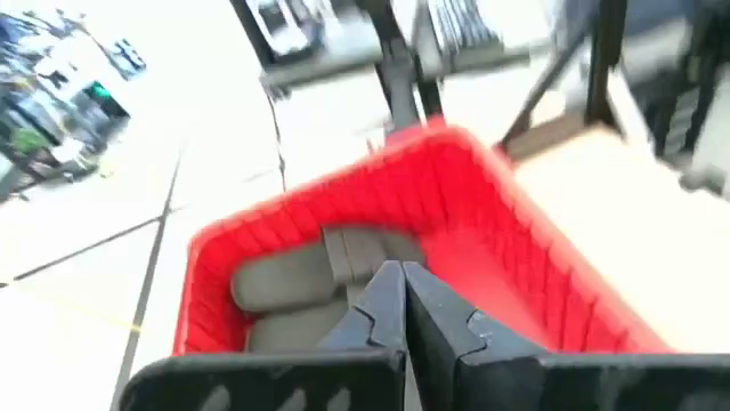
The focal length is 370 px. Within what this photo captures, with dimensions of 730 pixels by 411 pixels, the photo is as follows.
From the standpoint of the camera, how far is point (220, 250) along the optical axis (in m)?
0.543

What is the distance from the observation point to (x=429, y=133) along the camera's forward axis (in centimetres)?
52.0

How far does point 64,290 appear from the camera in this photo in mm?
2535

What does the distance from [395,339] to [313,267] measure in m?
0.491

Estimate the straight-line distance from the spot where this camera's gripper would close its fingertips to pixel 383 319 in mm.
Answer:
41

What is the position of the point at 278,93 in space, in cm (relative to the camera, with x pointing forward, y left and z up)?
(112.1, 27.1, 35.5)

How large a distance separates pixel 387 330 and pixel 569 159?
2.309ft

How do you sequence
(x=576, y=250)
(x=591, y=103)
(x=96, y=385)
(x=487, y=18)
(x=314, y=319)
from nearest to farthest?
1. (x=576, y=250)
2. (x=314, y=319)
3. (x=591, y=103)
4. (x=487, y=18)
5. (x=96, y=385)

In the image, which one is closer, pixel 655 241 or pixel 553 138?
pixel 655 241

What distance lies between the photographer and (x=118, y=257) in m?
2.594

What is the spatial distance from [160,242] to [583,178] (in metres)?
2.659

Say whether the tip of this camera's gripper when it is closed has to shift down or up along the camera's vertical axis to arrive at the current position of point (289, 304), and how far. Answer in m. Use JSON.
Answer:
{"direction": "down", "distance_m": 0.110}

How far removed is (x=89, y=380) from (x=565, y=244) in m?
2.407

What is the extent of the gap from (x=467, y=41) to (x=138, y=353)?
2120 mm

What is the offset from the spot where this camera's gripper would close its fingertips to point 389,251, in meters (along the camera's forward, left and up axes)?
(0.429, -0.021, -0.042)

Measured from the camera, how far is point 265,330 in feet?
1.584

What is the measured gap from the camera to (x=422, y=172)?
0.548 metres

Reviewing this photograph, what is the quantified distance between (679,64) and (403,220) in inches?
24.50

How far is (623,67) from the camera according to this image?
2.096ft

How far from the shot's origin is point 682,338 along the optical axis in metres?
0.419

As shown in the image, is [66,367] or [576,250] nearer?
[576,250]

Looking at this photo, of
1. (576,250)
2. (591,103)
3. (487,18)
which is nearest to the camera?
(576,250)

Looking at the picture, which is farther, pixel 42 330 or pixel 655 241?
pixel 42 330

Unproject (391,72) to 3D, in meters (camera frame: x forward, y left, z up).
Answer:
(0.809, -0.052, 0.301)

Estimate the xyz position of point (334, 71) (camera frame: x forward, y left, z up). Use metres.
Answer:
(1.030, 0.093, 0.386)

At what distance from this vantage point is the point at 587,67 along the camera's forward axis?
0.649m

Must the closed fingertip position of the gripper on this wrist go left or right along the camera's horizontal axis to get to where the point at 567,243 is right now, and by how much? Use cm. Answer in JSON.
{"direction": "right", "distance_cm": 16.8}
